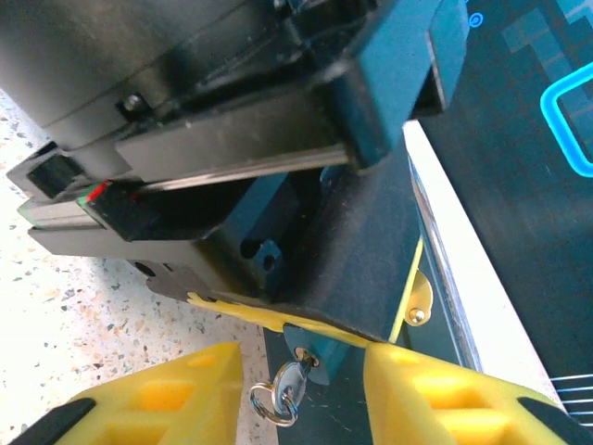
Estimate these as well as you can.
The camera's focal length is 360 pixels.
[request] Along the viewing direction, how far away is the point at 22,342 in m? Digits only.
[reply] 0.128
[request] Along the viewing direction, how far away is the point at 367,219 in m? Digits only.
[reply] 0.080
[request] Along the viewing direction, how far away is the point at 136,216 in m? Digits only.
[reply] 0.066
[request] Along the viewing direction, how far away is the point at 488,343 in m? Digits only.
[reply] 0.422
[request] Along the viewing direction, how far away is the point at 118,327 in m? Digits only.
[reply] 0.152
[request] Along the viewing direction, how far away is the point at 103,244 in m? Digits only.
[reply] 0.071
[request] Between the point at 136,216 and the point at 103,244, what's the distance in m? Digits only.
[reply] 0.012
